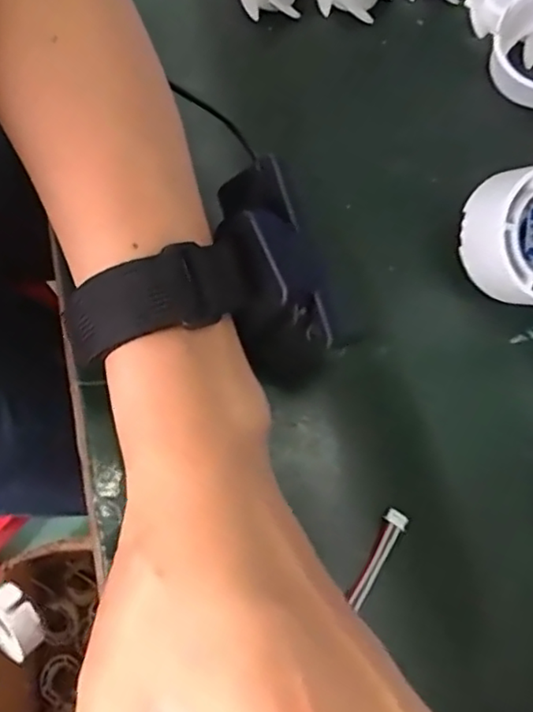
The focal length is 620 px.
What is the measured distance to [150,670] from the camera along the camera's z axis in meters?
0.165

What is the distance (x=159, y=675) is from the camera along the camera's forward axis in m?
0.164

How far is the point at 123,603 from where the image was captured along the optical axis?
0.173m

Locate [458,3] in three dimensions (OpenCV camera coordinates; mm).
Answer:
(101, -193, 338)

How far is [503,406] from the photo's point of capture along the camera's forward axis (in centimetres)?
26.9

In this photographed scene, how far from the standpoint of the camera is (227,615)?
0.528 ft

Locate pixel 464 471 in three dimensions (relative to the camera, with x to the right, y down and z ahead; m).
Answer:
(0.070, 0.040, 0.259)

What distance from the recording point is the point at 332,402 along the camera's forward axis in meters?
0.264

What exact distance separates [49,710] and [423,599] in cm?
72.7

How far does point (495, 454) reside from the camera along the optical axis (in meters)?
0.263

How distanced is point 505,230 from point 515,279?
19 millimetres

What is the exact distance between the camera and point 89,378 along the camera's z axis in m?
0.232

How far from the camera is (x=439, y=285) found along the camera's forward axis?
0.282m

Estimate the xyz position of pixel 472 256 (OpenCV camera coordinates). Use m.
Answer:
(0.080, -0.043, 0.266)

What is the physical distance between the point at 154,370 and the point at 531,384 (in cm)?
16.2
